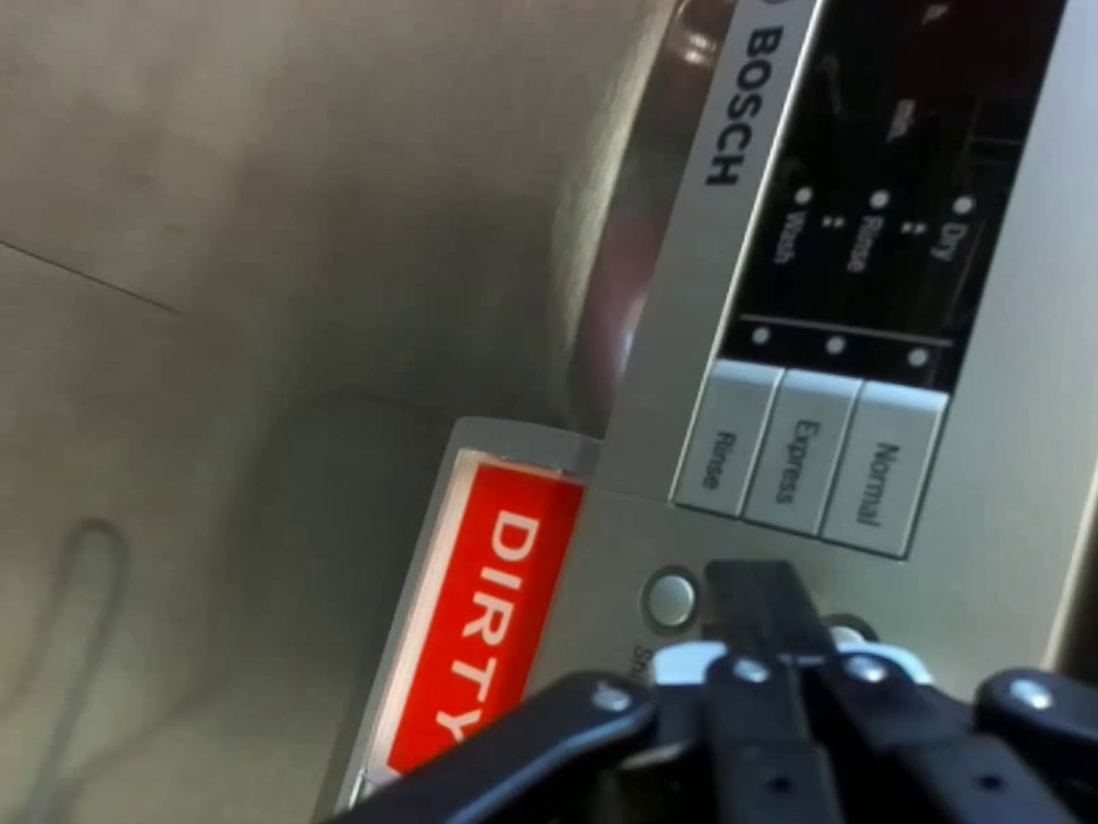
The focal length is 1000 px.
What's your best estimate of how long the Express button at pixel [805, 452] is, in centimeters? 3.0 centimeters or so.
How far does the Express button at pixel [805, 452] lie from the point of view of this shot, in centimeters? The Express button at pixel [805, 452] sits about 18.5 centimeters away.
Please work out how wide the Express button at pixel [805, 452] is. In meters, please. 0.014 meters, roughly.
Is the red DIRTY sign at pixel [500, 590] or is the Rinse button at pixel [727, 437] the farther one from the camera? The red DIRTY sign is farther.
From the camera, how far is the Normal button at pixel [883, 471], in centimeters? Depth: 17.7 centimeters.
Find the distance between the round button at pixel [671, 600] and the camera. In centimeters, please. Approximately 19.4 centimeters.
